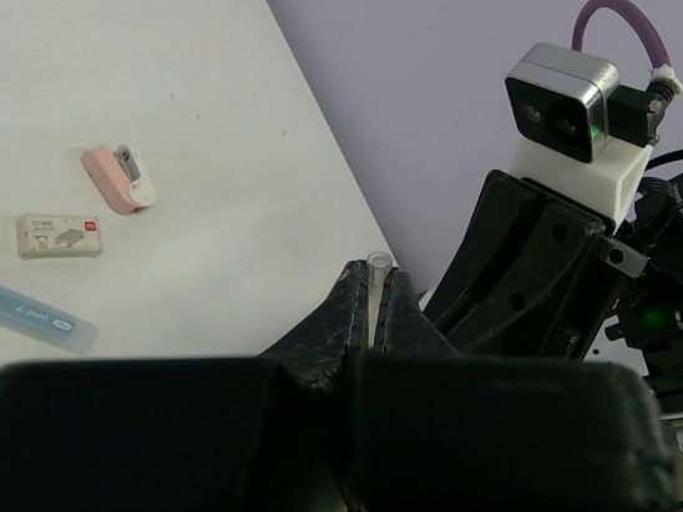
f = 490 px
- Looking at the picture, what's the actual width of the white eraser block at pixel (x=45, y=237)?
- Approx. 32 mm
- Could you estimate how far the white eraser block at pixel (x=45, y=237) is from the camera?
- Approx. 369 mm
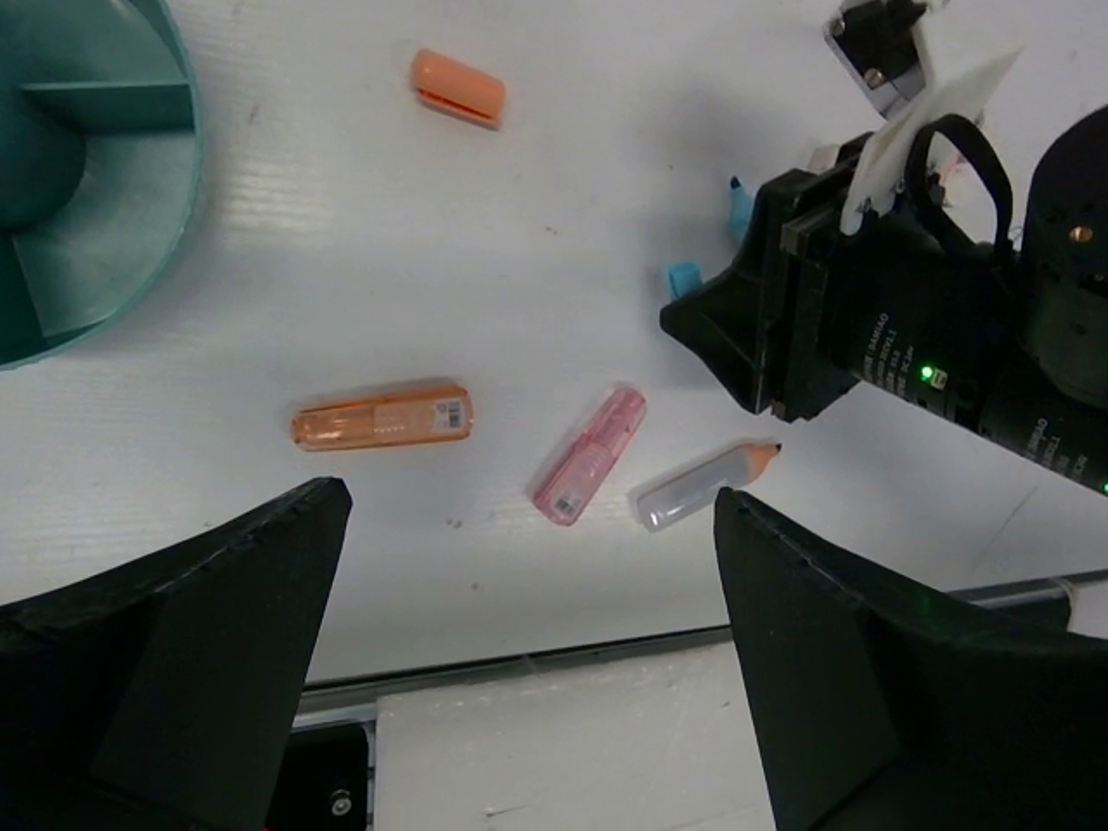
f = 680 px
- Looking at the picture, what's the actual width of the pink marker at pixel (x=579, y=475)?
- Approx. 27 mm
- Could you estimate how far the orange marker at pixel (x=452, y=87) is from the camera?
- Approx. 295 mm
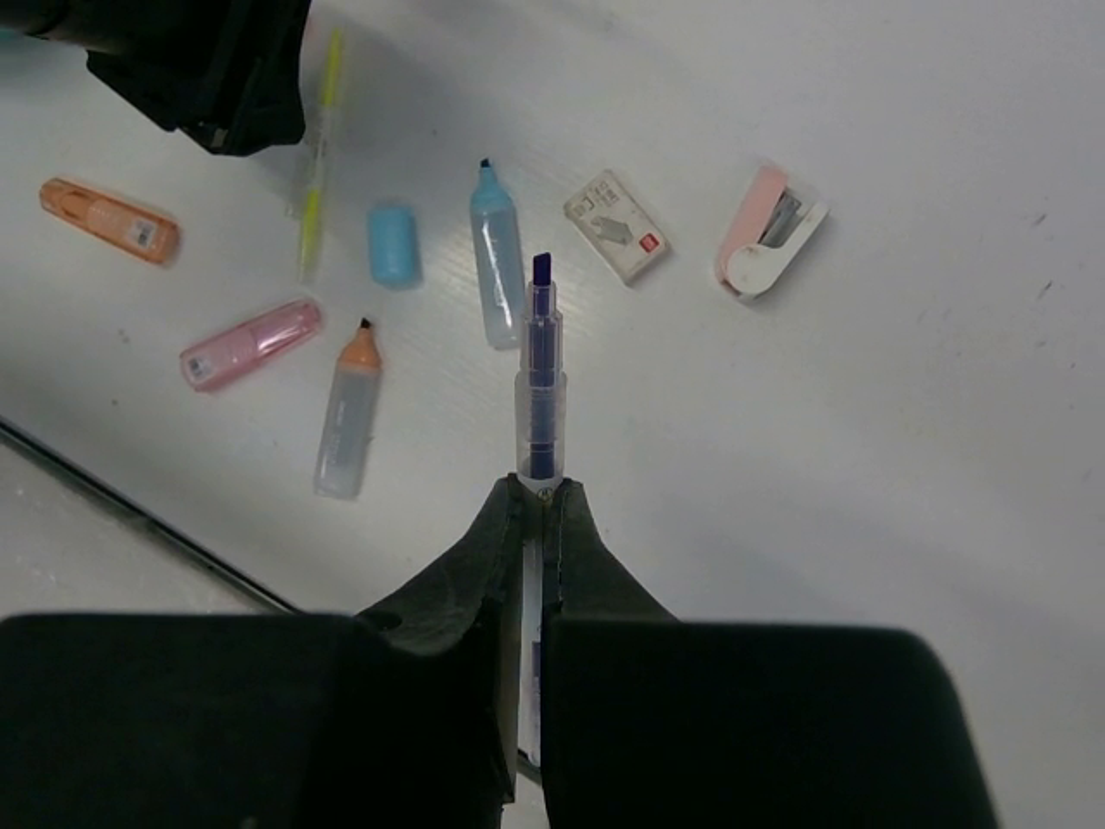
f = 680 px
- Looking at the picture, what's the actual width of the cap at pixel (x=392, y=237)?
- Approx. 25 mm
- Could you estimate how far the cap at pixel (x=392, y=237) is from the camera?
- Approx. 371 mm
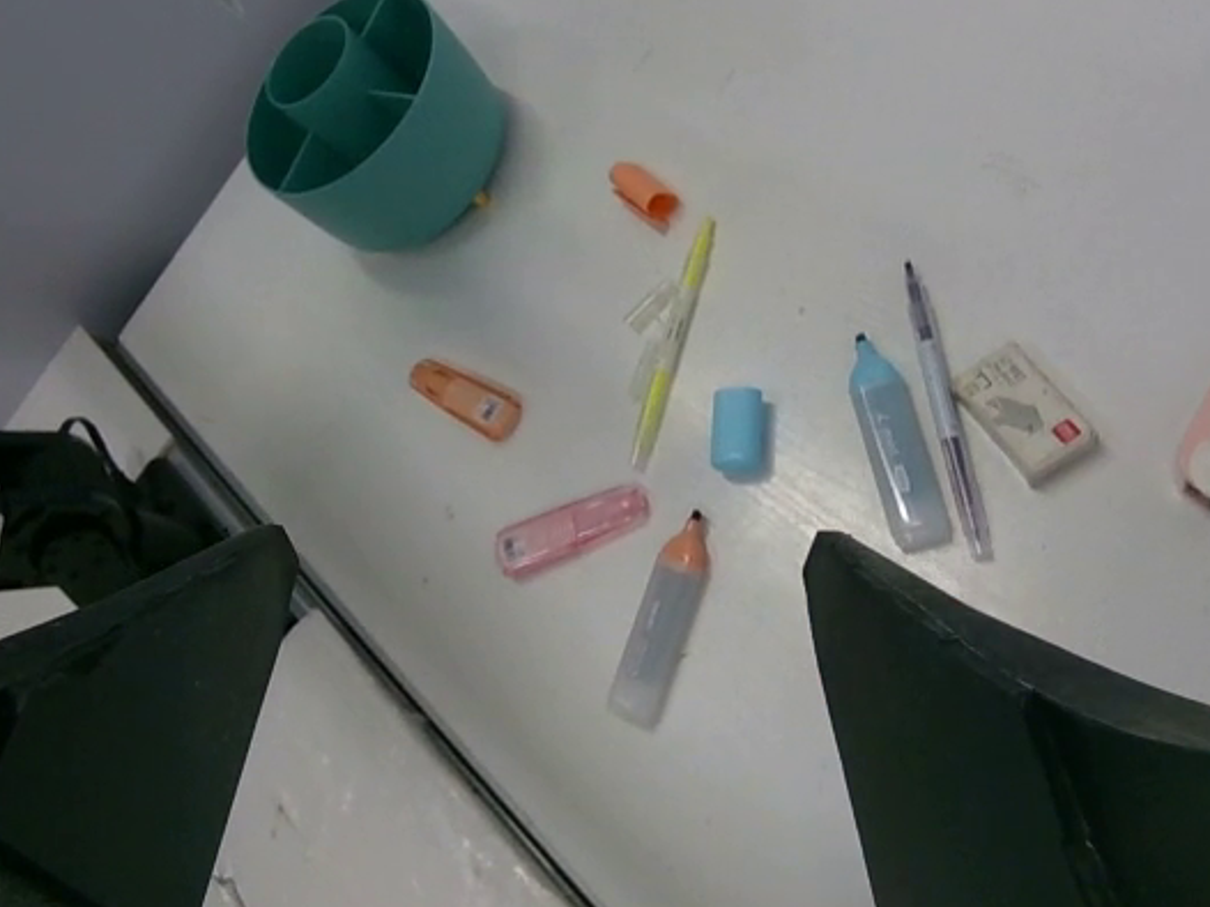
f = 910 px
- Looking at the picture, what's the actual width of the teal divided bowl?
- Approx. 145 mm
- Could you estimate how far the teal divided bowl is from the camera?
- Approx. 533 mm
